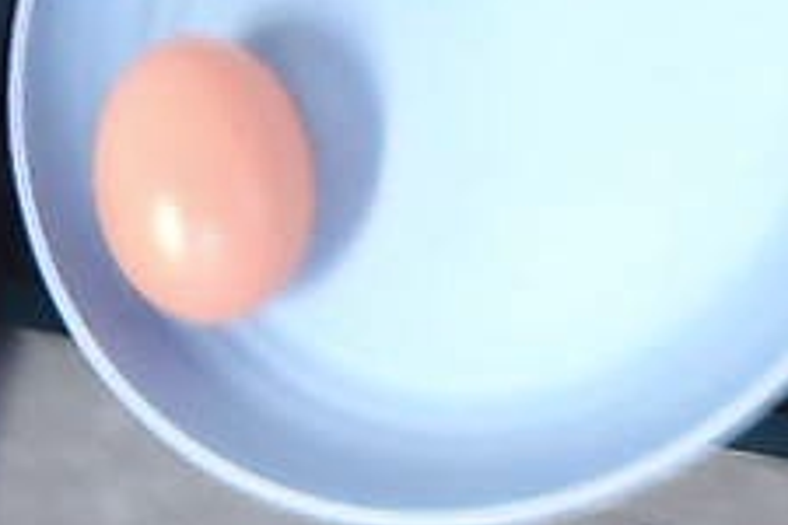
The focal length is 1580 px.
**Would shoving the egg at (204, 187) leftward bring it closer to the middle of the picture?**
No

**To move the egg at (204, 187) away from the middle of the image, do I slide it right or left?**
Left

